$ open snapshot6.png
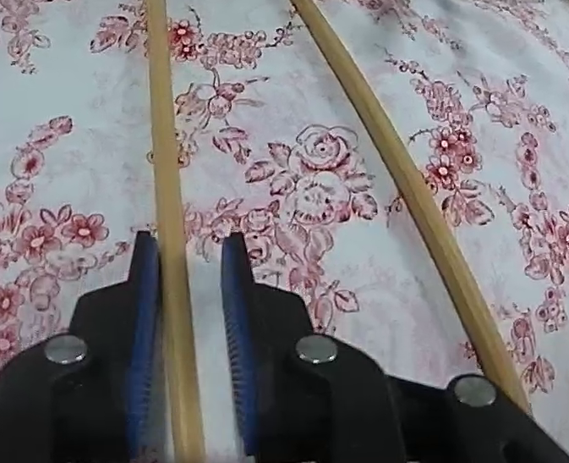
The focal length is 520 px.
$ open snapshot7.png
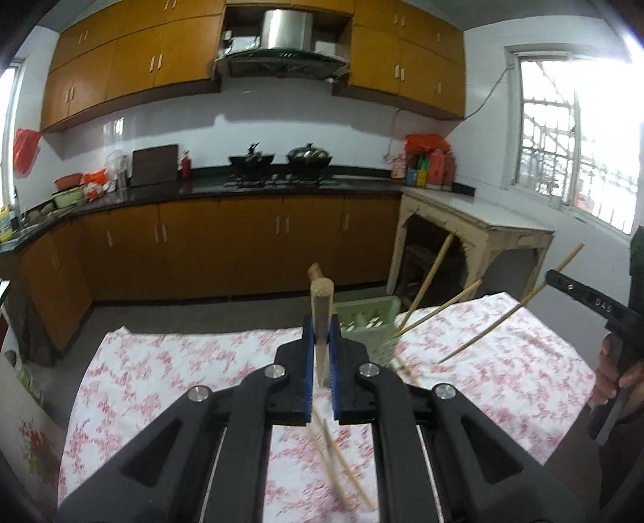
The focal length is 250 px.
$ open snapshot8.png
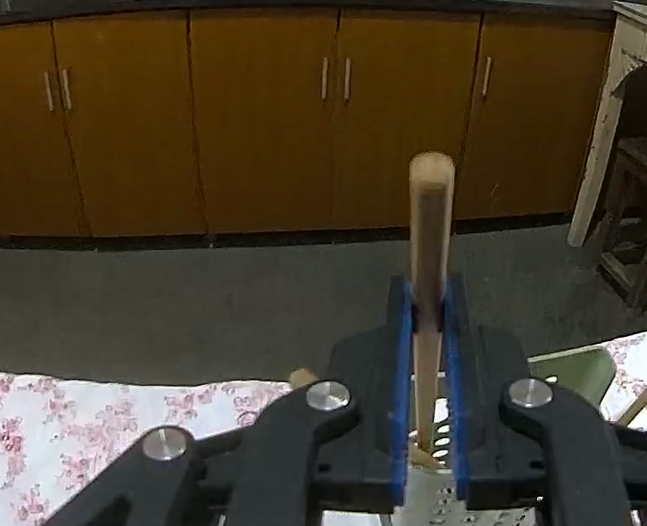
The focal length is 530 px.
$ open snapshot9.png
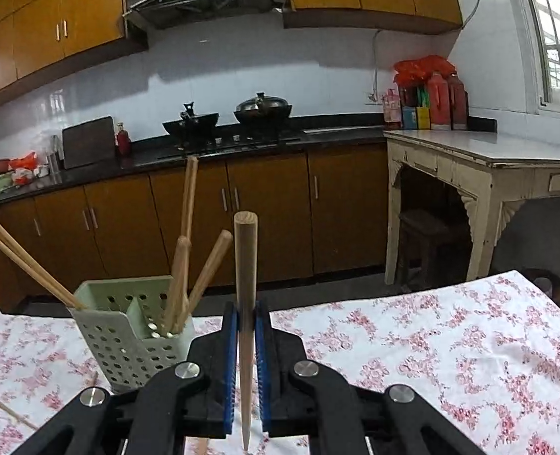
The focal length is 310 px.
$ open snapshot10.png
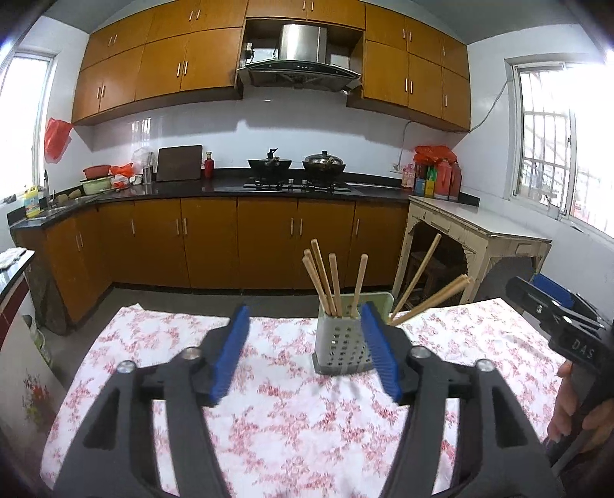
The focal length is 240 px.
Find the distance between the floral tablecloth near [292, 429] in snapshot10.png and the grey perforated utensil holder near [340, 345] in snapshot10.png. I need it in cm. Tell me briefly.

They're about 16.3 cm apart.

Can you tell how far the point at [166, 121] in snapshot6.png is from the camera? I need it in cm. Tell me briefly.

15.4 cm, roughly.

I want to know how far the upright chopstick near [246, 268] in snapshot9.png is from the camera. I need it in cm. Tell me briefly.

10.3 cm.

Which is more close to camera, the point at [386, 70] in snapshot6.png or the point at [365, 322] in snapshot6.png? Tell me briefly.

That would be the point at [365, 322] in snapshot6.png.

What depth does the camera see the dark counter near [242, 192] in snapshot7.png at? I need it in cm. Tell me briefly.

132.8 cm from the camera.

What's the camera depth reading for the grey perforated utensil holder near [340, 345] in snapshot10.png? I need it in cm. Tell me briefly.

Roughly 36.7 cm from the viewpoint.

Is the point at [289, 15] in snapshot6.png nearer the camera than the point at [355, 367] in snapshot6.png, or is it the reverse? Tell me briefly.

the point at [355, 367] in snapshot6.png

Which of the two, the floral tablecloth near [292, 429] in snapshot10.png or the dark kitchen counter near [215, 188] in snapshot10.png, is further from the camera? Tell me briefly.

The more distant is the dark kitchen counter.

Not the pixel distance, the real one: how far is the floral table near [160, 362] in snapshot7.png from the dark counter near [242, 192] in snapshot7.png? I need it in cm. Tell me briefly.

roughly 112.2 cm

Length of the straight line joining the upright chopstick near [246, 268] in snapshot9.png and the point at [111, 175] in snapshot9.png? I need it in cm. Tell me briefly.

153.7 cm or so.

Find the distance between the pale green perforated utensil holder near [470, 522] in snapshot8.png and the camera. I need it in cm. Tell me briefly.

About 27.7 cm.

